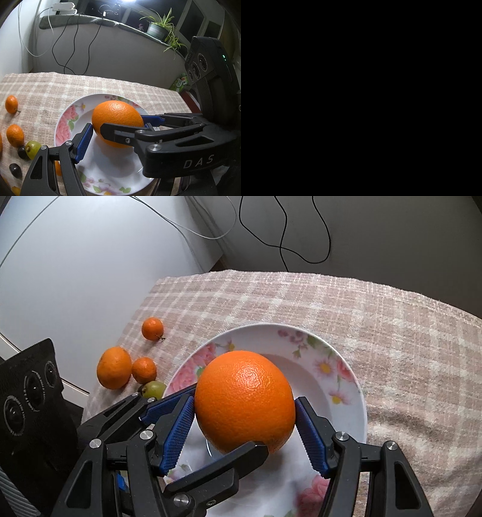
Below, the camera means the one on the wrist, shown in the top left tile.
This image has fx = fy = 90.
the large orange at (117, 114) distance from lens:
10.3 centimetres.
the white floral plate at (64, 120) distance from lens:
11.9 centimetres.
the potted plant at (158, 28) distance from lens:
44.5 centimetres.
